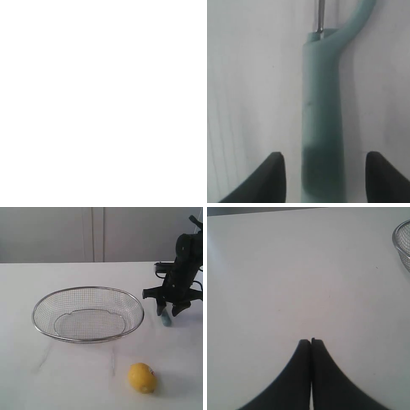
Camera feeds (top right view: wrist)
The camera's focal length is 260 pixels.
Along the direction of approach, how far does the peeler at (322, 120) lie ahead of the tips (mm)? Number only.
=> 12
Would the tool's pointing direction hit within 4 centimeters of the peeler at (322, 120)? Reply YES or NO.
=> YES.
